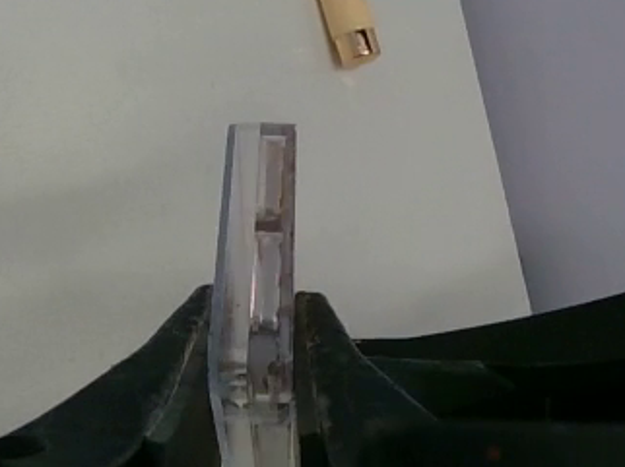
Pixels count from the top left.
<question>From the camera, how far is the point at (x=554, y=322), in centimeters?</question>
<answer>Approximately 22.0 cm.</answer>
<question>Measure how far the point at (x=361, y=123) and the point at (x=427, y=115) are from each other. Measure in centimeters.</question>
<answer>Approximately 11.0 cm.</answer>
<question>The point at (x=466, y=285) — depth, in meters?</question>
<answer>Approximately 0.709 m.</answer>
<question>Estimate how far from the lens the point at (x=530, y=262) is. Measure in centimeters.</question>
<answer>Approximately 86.0 cm.</answer>
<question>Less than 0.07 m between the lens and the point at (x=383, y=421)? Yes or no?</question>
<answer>No.</answer>
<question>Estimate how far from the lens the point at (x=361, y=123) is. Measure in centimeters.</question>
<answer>Approximately 61.3 cm.</answer>
